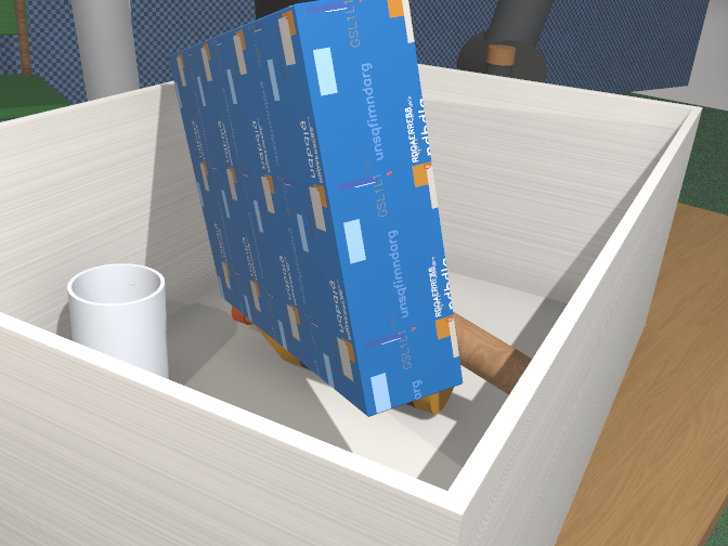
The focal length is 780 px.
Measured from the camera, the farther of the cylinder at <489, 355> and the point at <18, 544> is the cylinder at <489, 355>.
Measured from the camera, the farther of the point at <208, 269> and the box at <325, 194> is the point at <208, 269>.
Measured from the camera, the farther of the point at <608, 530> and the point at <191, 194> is the point at <191, 194>.
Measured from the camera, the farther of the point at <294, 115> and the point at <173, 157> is the point at <173, 157>.
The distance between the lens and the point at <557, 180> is 778 mm.
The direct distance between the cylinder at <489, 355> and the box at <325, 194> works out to 233 mm.
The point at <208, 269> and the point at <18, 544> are 456 mm apart.
